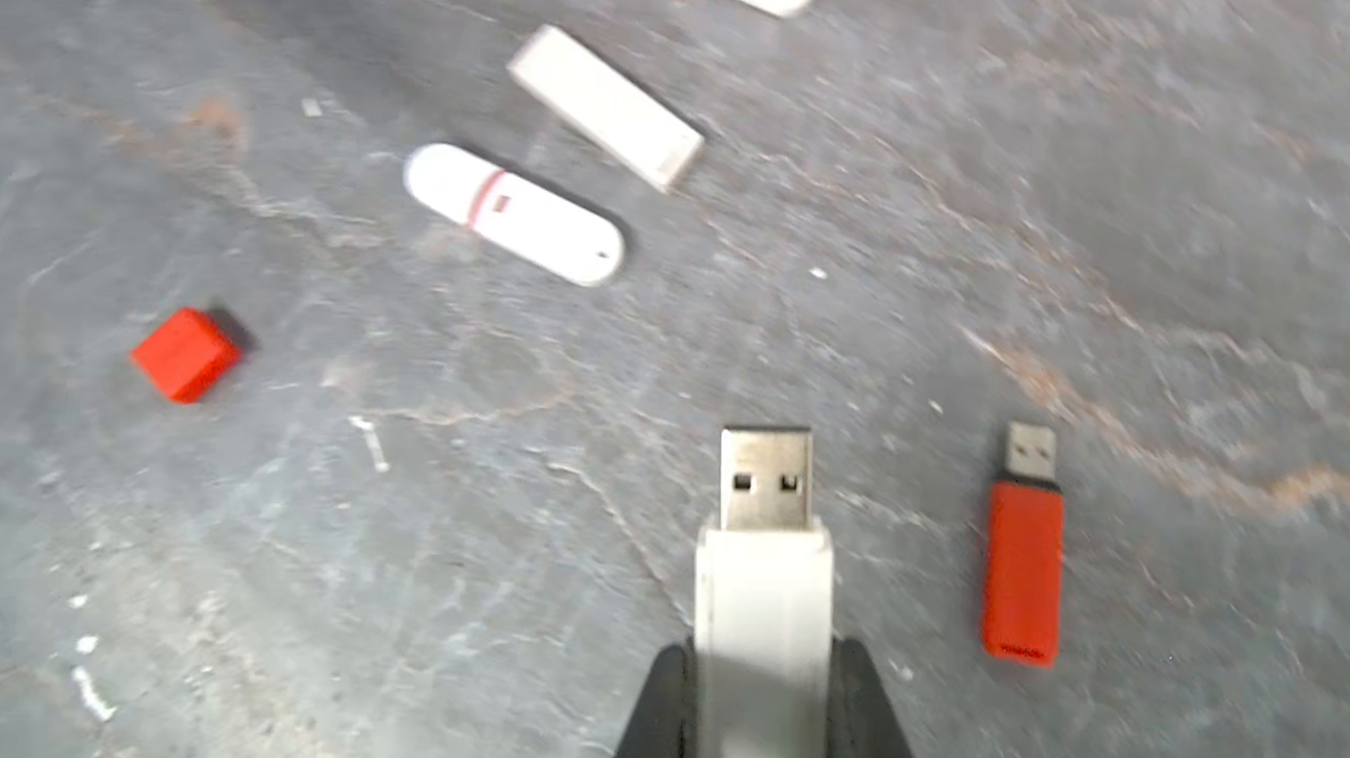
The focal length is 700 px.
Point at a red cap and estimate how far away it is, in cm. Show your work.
Location: (185, 355)
Edges: (159, 326), (213, 384)
Size in pixels = √((213 − 159)² + (384 − 326)²) = 79 px
Actual size ≈ 1.8 cm
Distance from the camera = focal length × actual size ÷ size in pixels = 700 × 1.8 ÷ 79 = 15.9 cm
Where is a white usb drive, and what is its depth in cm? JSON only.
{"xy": [762, 576], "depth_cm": 8.9}
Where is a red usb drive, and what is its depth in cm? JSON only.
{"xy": [1023, 576], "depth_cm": 17.3}
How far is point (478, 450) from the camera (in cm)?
17.7
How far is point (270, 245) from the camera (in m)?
0.187
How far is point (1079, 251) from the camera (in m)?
0.207
